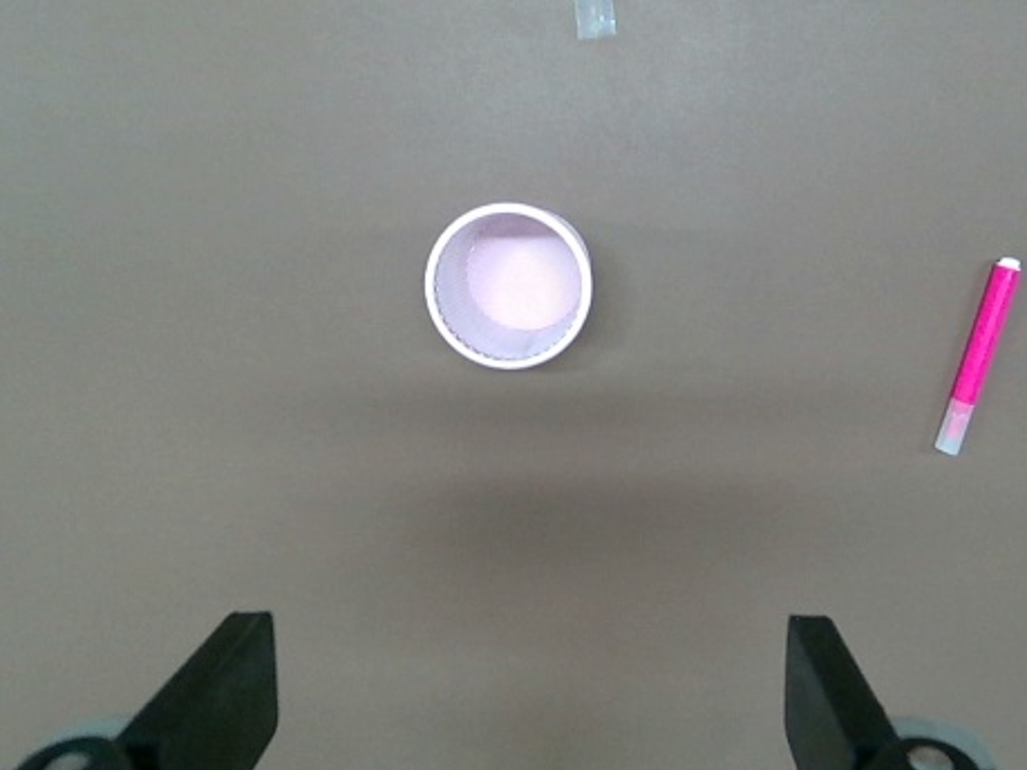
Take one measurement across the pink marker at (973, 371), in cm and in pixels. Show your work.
Real size ≈ 13.3 cm
Endpoints: (946, 453), (1011, 258)
Size in pixels = √((1011 - 946)² + (453 - 258)²) = 206 px
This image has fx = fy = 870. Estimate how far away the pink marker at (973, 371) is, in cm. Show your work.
Distance from the camera = focal length × real size / size in pixels = 870 × 13.3 / 206 = 56.2 cm
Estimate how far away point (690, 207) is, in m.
0.553
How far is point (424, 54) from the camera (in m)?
0.543
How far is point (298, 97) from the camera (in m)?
0.548
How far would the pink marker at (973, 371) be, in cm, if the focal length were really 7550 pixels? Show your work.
Distance from the camera = focal length × real size / size in pixels = 7550 × 13.3 / 206 = 487.5 cm
